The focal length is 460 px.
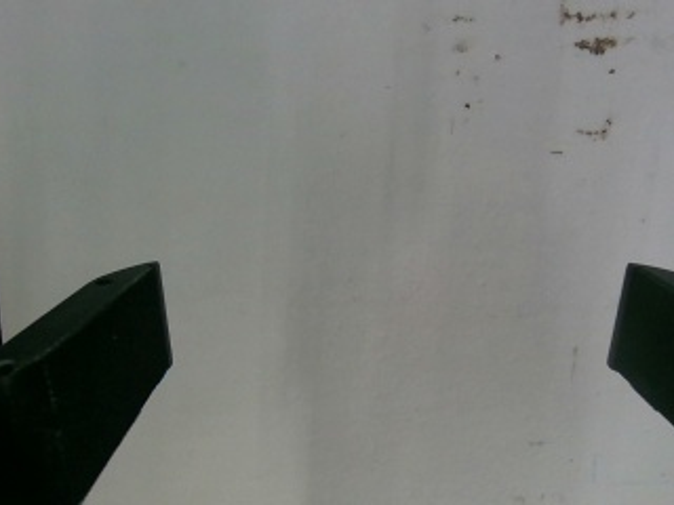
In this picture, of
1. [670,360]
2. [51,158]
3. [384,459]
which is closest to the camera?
[670,360]

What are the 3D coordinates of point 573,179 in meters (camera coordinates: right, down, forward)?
(0.097, -0.030, 0.184)

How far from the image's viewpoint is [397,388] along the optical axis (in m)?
0.194

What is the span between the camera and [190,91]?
6.89 inches

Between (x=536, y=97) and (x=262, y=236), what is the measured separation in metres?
0.122

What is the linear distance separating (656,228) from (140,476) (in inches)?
9.55

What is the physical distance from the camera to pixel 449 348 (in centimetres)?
19.3

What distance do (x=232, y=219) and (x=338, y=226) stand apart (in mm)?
42

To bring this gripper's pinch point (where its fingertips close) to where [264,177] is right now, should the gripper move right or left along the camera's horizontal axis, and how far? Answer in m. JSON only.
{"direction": "left", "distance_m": 0.039}

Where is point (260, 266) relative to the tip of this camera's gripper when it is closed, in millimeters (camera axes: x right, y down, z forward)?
(-42, -1, 73)

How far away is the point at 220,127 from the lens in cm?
17.7

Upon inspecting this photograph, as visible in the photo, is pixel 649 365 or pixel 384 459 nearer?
pixel 649 365

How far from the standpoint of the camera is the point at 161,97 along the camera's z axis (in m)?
0.175

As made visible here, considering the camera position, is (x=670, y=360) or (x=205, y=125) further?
(x=205, y=125)

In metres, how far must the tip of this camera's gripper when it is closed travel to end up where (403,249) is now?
0.076

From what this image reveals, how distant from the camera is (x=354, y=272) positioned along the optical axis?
18.7cm

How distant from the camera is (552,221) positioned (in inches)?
7.34

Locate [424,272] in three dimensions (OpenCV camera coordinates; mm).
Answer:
(36, 8, 188)

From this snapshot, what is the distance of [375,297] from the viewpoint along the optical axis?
18.9 cm

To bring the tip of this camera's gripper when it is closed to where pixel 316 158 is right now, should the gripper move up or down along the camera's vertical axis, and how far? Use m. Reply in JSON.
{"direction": "up", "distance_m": 0.043}

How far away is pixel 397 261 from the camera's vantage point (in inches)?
7.35

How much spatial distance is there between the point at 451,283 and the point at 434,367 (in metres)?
0.037

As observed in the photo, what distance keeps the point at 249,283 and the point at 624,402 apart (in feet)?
0.563

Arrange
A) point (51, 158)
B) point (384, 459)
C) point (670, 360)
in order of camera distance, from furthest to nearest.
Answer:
point (384, 459)
point (51, 158)
point (670, 360)

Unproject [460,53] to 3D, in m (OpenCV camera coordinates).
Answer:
(0.048, -0.077, 0.176)

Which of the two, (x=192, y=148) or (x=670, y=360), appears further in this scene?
(x=192, y=148)

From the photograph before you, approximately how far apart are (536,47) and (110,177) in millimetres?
173
